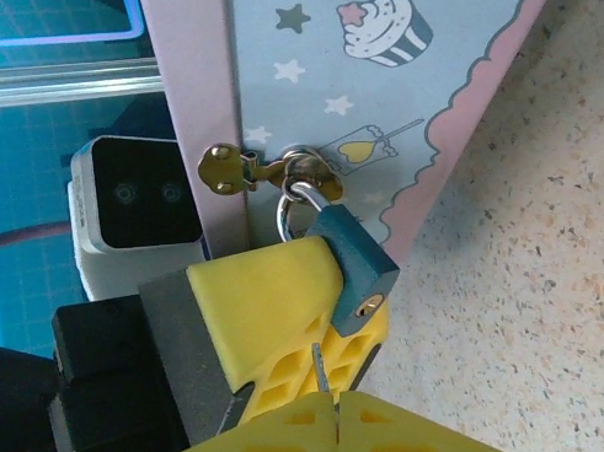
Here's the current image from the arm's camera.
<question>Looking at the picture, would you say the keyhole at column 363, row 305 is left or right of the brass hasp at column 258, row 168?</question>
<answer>right</answer>
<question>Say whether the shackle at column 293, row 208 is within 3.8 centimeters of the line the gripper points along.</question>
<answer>yep</answer>
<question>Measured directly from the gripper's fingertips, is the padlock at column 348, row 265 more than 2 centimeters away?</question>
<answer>yep</answer>
